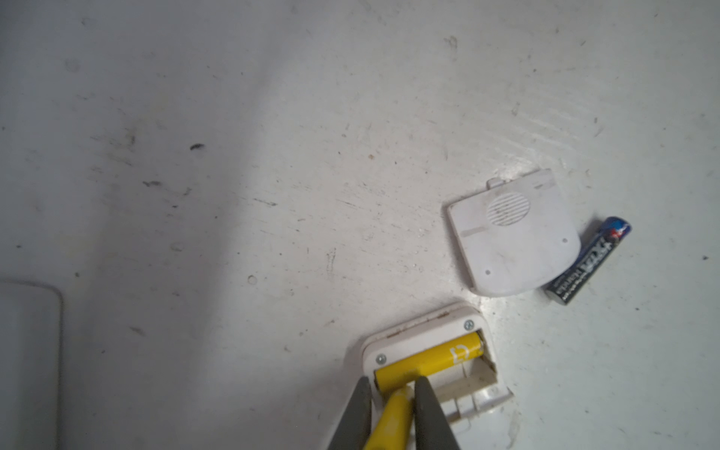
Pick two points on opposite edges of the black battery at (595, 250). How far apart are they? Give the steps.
Actual size ≈ 4.4 cm
Edge pixels: (553, 299), (623, 220)
Size in pixels = √((623 − 553)² + (299 − 220)²) = 106 px
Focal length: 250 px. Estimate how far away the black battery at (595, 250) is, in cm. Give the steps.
Distance = focal length × actual size ÷ size in pixels = 250 × 4.4 ÷ 106 = 10.4 cm
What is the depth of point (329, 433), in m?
0.107
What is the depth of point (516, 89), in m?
0.107
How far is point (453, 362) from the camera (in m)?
0.097
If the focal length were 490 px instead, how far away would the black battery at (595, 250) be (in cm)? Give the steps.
Distance = focal length × actual size ÷ size in pixels = 490 × 4.4 ÷ 106 = 20.3 cm
